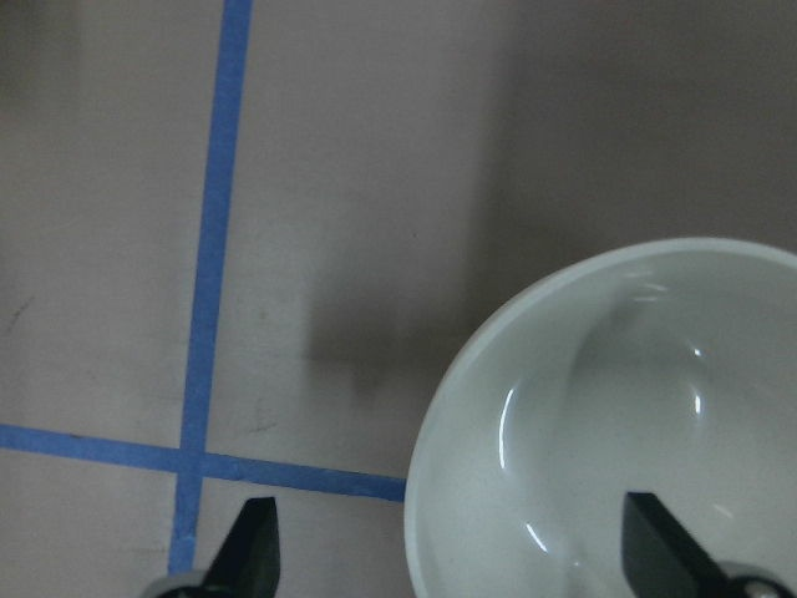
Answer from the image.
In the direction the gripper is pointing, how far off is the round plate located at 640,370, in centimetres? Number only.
6.5
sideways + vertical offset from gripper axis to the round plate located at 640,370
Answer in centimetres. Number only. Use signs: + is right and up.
7.9, 2.4
